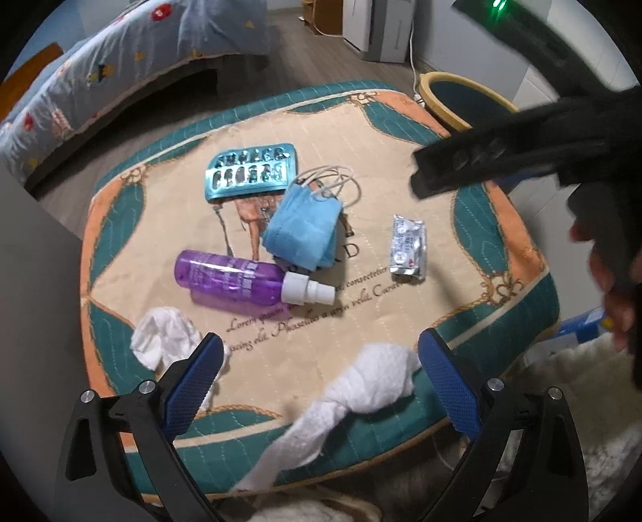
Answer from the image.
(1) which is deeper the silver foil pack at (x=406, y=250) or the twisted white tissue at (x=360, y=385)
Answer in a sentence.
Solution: Between the silver foil pack at (x=406, y=250) and the twisted white tissue at (x=360, y=385), the more distant from the lens is the silver foil pack.
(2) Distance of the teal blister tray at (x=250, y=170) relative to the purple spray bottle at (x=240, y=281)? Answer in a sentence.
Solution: As the crow flies, the purple spray bottle at (x=240, y=281) to the teal blister tray at (x=250, y=170) is 0.127 m.
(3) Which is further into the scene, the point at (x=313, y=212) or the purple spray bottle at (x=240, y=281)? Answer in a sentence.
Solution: Comparing the point at (x=313, y=212) with the purple spray bottle at (x=240, y=281), the object at greater depth is the point at (x=313, y=212).
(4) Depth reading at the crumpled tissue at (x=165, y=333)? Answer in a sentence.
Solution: In camera coordinates, the crumpled tissue at (x=165, y=333) has a depth of 0.159 m.
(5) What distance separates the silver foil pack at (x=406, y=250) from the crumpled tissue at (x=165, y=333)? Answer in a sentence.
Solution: Between the silver foil pack at (x=406, y=250) and the crumpled tissue at (x=165, y=333), the distance is 0.203 m.
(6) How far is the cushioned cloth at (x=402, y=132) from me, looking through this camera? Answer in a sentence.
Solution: From the lens, the cushioned cloth at (x=402, y=132) is about 0.259 m away.
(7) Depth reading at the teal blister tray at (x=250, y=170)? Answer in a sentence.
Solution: The teal blister tray at (x=250, y=170) is at a depth of 0.232 m.
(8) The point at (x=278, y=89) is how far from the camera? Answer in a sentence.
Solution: The camera is separated from the point at (x=278, y=89) by 0.722 m.
